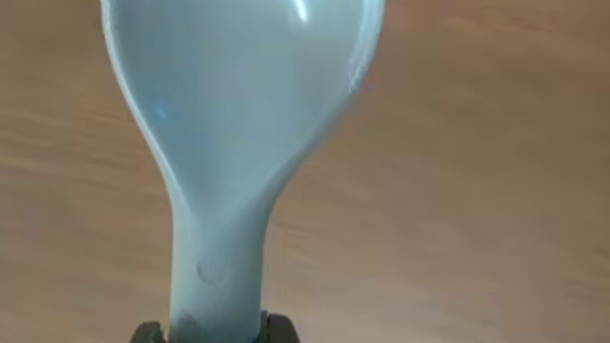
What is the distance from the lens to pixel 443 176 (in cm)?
29.6

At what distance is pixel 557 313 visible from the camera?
30.2 centimetres

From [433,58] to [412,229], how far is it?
79 mm

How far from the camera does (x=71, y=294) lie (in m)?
0.276

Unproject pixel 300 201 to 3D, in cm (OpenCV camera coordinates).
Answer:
(-0.3, 1.3, 28.8)

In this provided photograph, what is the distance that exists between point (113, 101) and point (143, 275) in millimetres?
82

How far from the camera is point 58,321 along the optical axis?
0.903ft

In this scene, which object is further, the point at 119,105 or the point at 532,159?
the point at 532,159

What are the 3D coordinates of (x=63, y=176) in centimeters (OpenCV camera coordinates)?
(-11.2, 0.3, 27.5)

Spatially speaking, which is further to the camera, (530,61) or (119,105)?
(530,61)

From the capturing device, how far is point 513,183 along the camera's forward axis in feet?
0.985

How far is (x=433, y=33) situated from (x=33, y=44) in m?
0.186

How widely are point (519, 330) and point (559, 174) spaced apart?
72 mm

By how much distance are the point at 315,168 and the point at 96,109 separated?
0.345 feet

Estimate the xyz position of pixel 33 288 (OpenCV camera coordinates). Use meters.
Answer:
(-0.125, 0.055, 0.274)

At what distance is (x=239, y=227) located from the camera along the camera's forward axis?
0.092 metres

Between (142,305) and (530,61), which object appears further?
(530,61)

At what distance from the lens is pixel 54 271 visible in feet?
0.902

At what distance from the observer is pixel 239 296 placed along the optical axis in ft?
0.301

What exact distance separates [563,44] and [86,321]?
0.825 feet

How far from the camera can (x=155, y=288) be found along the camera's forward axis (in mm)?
281
